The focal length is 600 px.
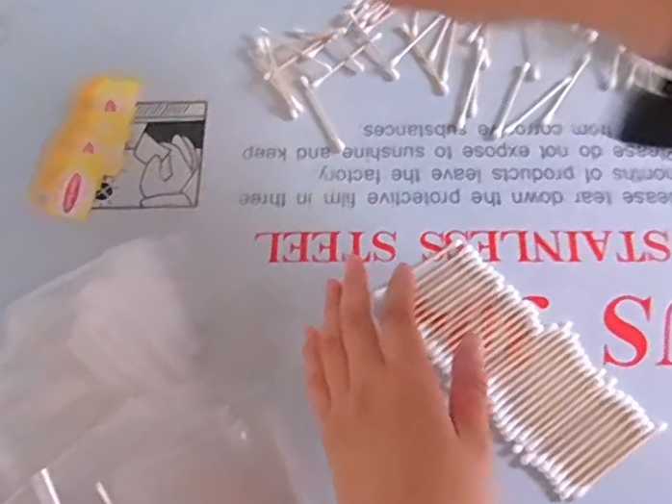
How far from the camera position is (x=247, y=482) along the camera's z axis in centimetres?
35.0

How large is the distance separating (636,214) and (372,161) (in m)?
0.185

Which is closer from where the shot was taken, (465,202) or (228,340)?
(228,340)

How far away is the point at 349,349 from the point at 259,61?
25.0cm

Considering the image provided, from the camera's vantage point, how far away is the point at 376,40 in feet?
1.532

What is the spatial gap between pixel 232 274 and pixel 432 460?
7.17 inches

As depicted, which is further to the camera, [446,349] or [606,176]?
[606,176]

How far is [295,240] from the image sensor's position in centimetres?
41.0

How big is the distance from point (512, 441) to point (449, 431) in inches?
3.22

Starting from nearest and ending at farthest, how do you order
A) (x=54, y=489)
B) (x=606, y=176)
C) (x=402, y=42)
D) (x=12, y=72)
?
(x=54, y=489) → (x=606, y=176) → (x=402, y=42) → (x=12, y=72)

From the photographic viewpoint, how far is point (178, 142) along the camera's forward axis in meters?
0.445

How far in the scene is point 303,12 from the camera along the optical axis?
484 millimetres

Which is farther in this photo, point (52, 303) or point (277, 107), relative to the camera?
point (277, 107)

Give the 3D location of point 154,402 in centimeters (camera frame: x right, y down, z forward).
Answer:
(-10.9, 9.0, 36.0)

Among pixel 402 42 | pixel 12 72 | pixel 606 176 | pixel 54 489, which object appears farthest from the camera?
pixel 12 72

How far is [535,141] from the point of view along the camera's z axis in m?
0.434

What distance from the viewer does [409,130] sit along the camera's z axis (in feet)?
1.448

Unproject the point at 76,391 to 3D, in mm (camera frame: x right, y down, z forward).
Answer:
(-154, 83, 358)

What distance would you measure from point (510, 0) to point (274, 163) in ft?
0.639

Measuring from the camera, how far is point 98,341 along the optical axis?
369 millimetres

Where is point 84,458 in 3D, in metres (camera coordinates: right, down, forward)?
(-0.144, 0.118, 0.343)

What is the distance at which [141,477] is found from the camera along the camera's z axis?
34.4 cm

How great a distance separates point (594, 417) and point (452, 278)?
0.118m
